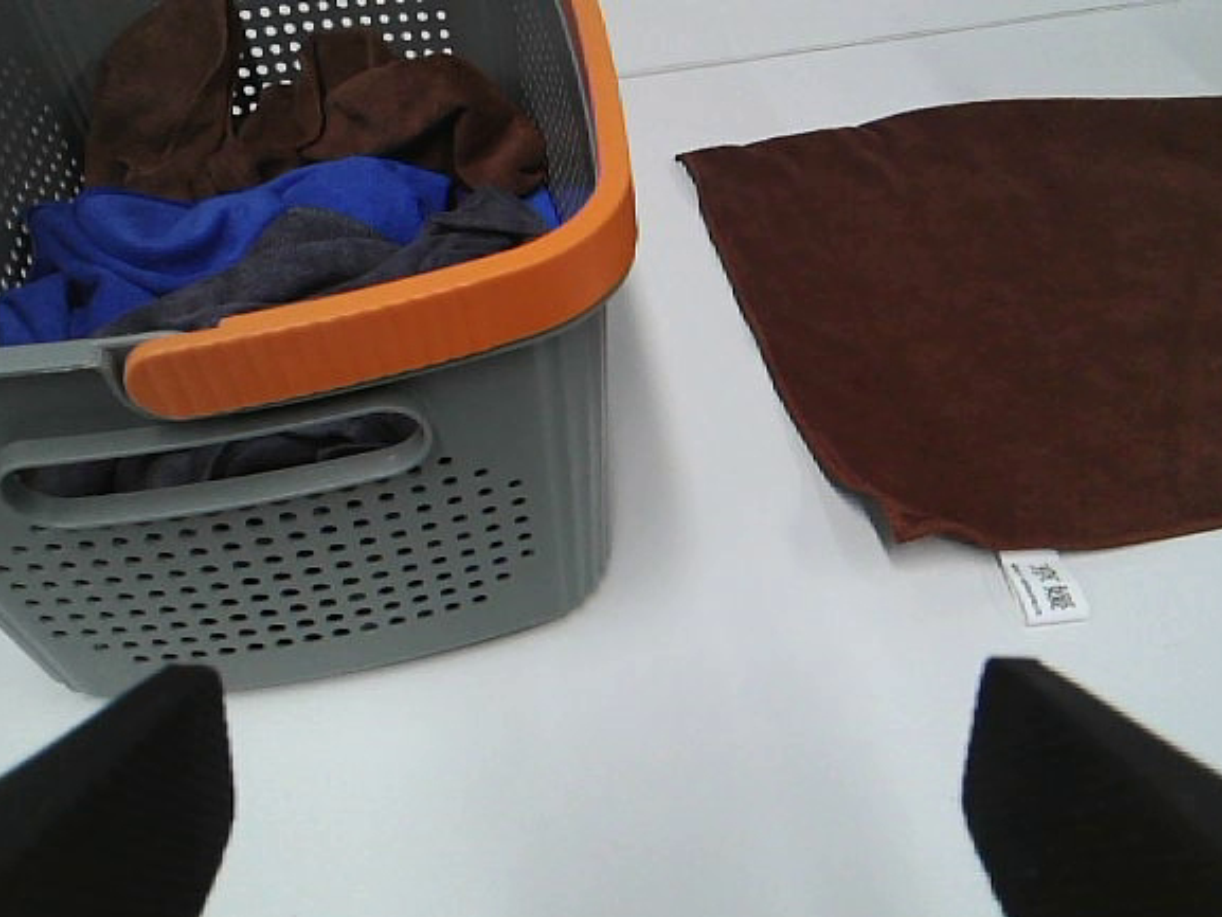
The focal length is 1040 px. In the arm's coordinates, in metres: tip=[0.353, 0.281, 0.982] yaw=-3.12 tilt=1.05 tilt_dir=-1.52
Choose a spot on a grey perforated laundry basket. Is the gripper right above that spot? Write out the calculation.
Grey perforated laundry basket: pixel (447, 538)
Where the gripper would land: below the picture
Error right in the picture ≈ -0.055 m
Error up in the picture ≈ 0.152 m
Picture right, in the arm's axes = (cos(yaw), sin(yaw)) = (cos(-3.12), sin(-3.12)) = (-1.000, -0.022)
Picture up, in the arm's axes = (-sin(yaw), cos(yaw)) = (0.022, -1.000)
Move = error right × picture right + error up × picture up = -0.055 × (-1.000, -0.022) + 0.152 × (0.022, -1.000) = (0.058, -0.151) m
Target = tip + move = (0.353, 0.281) + (0.058, -0.151) = (0.411, 0.130) m
Length of the move = √(0.058² + (-0.151)²) = 0.162 m
Lined up (within 0.02 m)? 0.162 ≥ 0.02, so no
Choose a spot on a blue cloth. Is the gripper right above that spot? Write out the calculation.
Blue cloth: pixel (115, 248)
Where the gripper would land: below the picture
Error right in the picture ≈ -0.212 m
Error up in the picture ≈ 0.310 m
Picture right, in the arm's axes = (cos(yaw), sin(yaw)) = (cos(-3.12), sin(-3.12)) = (-1.000, -0.022)
Picture up, in the arm's axes = (-sin(yaw), cos(yaw)) = (0.022, -1.000)
Move = error right × picture right + error up × picture up = -0.212 × (-1.000, -0.022) + 0.310 × (0.022, -1.000) = (0.219, -0.305) m
Target = tip + move = (0.353, 0.281) + (0.219, -0.305) = (0.572, -0.024) m
Length of the move = √(0.219² + (-0.305)²) = 0.375 m
Lined up (within 0.02 m)? 0.375 ≥ 0.02, so no
